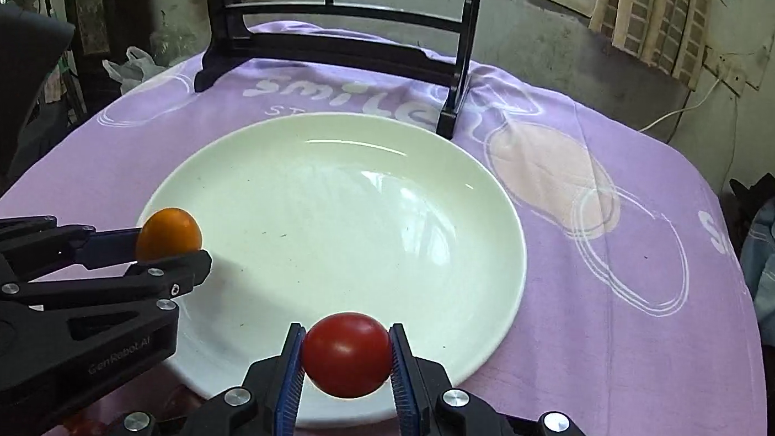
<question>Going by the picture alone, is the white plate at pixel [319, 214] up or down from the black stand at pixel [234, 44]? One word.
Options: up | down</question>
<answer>down</answer>
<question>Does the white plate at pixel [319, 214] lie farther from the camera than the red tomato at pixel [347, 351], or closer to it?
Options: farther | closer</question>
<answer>farther</answer>
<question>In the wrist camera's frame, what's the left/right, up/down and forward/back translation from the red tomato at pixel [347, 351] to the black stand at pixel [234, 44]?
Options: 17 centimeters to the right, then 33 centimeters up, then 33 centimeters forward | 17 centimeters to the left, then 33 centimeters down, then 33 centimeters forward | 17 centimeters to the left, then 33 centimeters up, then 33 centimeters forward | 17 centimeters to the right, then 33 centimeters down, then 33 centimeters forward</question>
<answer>17 centimeters to the left, then 33 centimeters up, then 33 centimeters forward</answer>
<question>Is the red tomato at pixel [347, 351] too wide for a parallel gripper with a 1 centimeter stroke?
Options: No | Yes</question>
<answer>Yes</answer>
